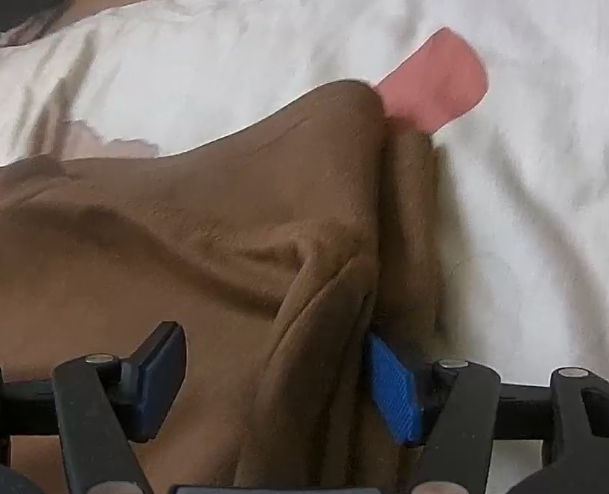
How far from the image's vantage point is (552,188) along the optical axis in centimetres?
17.6

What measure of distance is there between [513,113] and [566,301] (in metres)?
0.078

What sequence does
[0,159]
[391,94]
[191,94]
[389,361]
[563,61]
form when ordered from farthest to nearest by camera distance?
[0,159] → [191,94] → [391,94] → [563,61] → [389,361]

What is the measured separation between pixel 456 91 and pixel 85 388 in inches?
7.27

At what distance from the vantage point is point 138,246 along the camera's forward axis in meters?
0.228

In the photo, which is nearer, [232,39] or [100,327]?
[100,327]

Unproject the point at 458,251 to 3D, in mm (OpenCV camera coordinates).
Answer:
(52, 2, 184)

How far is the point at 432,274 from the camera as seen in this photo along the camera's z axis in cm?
17.9

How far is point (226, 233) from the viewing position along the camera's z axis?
21.1 centimetres

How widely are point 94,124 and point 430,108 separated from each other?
225 millimetres

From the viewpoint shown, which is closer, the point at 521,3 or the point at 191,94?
the point at 521,3

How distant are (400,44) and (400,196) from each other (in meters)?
0.090

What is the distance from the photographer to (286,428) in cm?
13.3

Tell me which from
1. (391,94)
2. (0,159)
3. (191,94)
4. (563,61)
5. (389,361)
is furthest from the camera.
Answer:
(0,159)

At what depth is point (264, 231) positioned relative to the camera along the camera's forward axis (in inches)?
8.00

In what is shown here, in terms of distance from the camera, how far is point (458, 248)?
18.4 cm

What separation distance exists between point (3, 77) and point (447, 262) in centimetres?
47.5

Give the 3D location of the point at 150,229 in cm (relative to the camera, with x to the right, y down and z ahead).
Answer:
(-6.3, -0.7, 22.3)

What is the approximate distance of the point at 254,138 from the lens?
0.231 meters

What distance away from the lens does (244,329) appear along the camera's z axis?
0.620 ft

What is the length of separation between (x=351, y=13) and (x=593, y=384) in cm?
23.7

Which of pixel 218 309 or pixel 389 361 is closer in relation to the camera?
pixel 389 361

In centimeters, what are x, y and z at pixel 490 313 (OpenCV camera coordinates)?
(5.8, 2.1, 16.7)
